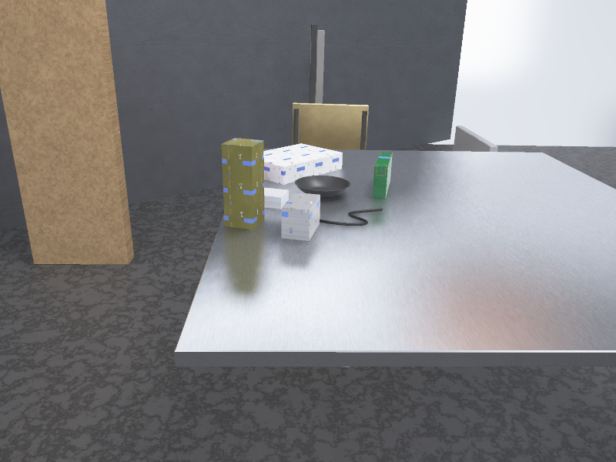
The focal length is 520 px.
the box at pixel (299, 162) camera depth (m) ... 1.62
pixel (242, 186) depth value (m) ... 1.20
real distance the box at pixel (299, 162) to the bowl at pixel (323, 185) (m) ... 0.12
farther of pixel (513, 440) and pixel (277, 205) ... pixel (513, 440)
lens-to-pixel (387, 172) distance (m) ... 1.46
distance from camera to the bowl at pixel (323, 185) (m) ... 1.56
pixel (604, 358) or pixel (315, 220) farther away ... pixel (315, 220)
